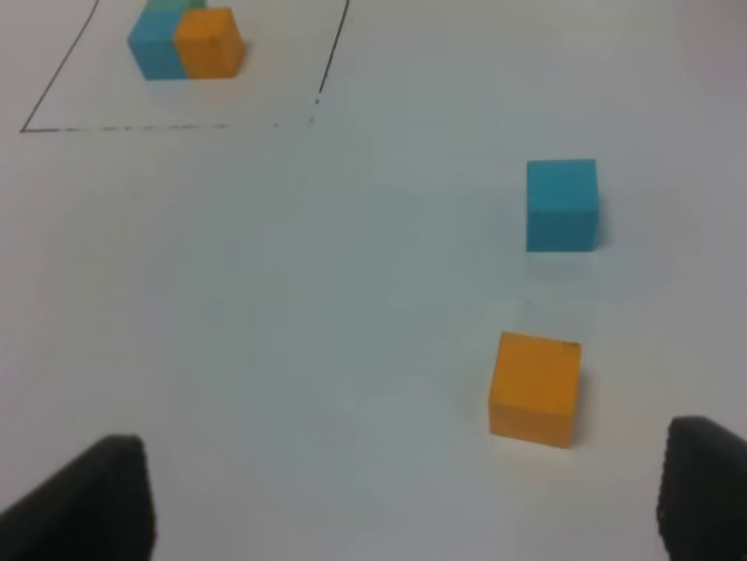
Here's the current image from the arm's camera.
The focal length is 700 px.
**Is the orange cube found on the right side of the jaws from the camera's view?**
Yes.

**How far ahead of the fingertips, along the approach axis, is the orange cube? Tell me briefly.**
20.1 centimeters ahead.

